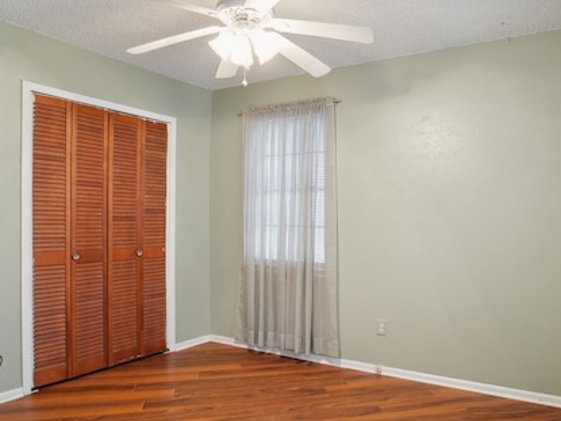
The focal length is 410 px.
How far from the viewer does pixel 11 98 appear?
298cm

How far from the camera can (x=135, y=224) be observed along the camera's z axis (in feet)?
12.0

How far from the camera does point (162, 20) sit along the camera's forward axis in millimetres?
2784

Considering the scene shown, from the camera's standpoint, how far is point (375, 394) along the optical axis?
2.78 metres

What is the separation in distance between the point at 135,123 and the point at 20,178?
985mm

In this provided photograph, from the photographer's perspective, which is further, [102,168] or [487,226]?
[102,168]

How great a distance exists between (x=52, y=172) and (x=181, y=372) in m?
1.79

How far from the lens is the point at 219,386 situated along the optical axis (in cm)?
303

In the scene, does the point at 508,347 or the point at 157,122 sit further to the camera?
the point at 157,122

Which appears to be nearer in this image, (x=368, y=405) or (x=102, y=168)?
(x=368, y=405)

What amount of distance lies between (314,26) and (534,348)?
2445 mm

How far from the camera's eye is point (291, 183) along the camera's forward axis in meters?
3.60

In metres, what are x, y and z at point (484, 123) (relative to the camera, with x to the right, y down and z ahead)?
(1.45, -0.62, 2.77)

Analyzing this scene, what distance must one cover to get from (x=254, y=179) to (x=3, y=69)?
1914mm

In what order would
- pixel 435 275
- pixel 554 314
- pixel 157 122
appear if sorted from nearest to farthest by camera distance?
pixel 554 314 → pixel 435 275 → pixel 157 122

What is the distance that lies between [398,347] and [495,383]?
2.39ft

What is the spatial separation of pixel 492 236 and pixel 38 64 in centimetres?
340

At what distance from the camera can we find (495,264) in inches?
106

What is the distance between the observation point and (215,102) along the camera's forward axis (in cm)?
424

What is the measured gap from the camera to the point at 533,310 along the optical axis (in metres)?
2.55

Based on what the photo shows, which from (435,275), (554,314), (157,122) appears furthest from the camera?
(157,122)

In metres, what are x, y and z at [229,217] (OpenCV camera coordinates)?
(-0.49, 0.07, 4.11)

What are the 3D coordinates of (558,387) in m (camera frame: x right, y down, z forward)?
(1.83, 1.16, 2.45)
